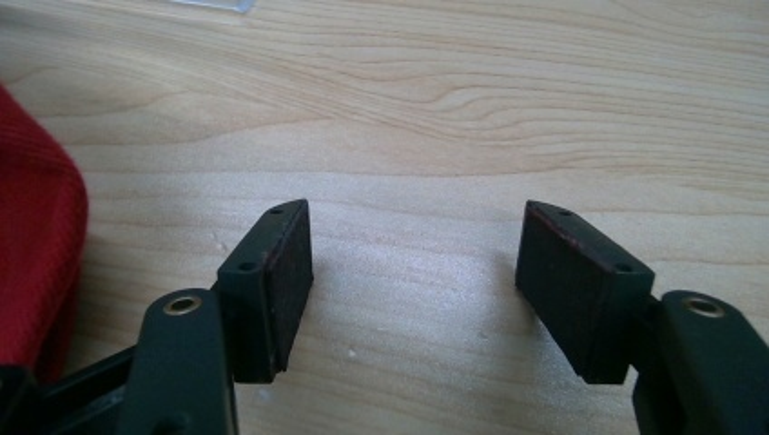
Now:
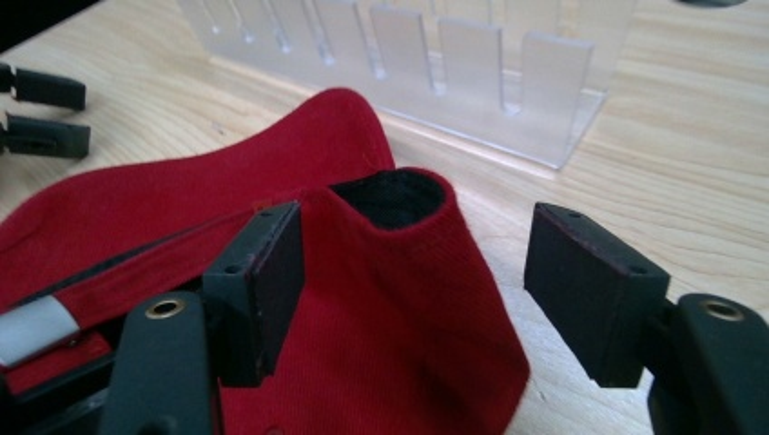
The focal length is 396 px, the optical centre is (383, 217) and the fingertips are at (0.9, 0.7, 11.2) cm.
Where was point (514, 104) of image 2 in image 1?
out of view
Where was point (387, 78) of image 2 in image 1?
out of view
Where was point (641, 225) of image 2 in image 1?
[330, 50]
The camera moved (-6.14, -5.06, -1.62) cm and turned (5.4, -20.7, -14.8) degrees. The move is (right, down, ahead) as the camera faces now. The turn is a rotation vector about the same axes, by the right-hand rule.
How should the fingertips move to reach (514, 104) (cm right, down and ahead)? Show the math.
Same point in image 1: out of view, so can't triangulate
Depth by eye ≈ 18.1 cm
Right of the camera = (x - centre x) * depth / focal length = (514 - 383) * 18.1 / 396 = 6.0 cm
Down from the camera = (y - centre y) * depth / focal length = (104 - 217) * 18.1 / 396 = -5.2 cm
Offset = (right, down, depth) - fingertips = (6.0, -5.2, 18.1) - (0.9, 0.7, 11.2) = (5.1, -5.9, 6.9) cm
Would closing now pinch that exact spot? no
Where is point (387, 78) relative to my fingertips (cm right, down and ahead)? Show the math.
Same point in image 1: out of view, so can't triangulate
Depth by eye ≈ 21.9 cm
Right of the camera = (x - centre x) * depth / focal length = (387 - 383) * 21.9 / 396 = 0.2 cm
Down from the camera = (y - centre y) * depth / focal length = (78 - 217) * 21.9 / 396 = -7.7 cm
Offset = (right, down, depth) - fingertips = (0.2, -7.7, 21.9) - (0.9, 0.7, 11.2) = (-0.7, -8.4, 10.7) cm
Would closing now pinch that exact spot? no
